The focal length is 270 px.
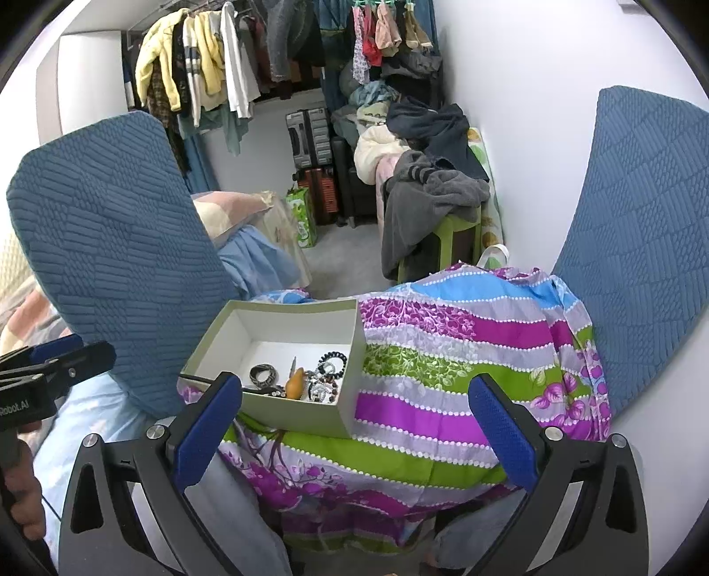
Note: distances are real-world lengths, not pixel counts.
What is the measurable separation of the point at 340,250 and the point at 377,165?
0.57 meters

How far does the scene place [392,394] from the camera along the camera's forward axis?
382 mm

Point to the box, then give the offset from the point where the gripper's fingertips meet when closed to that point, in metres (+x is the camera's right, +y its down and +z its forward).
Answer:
(305, 421), offset (-0.061, 0.126, 0.193)

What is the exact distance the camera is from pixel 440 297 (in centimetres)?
55.1

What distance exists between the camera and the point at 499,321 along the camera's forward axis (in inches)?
18.88

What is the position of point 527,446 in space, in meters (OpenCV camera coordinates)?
(0.054, 0.046, 0.061)

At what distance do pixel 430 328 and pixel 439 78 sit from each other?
1632mm

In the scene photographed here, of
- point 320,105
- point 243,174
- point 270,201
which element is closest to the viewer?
point 270,201

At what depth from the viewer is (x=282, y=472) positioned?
0.32 meters

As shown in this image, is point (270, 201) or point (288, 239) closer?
point (270, 201)

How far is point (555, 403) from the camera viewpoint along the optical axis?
31.5 centimetres

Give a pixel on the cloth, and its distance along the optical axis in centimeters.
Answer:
[447, 377], 40.7 centimeters

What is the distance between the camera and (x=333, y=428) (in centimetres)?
32.1

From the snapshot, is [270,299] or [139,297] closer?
[139,297]

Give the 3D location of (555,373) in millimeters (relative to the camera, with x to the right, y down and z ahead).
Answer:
(345, 132, 354)

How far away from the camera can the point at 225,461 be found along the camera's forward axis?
279 millimetres

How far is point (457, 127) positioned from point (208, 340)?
1196mm

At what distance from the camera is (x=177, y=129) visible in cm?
113.6

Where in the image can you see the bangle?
[263,375]

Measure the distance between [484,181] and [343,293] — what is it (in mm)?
805
